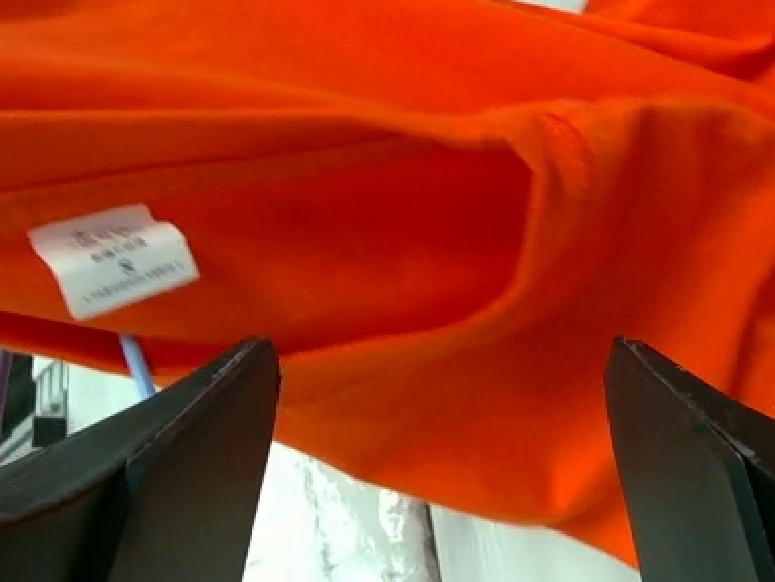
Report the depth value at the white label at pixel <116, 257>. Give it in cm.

15.7 cm

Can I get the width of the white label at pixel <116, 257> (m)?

0.025 m

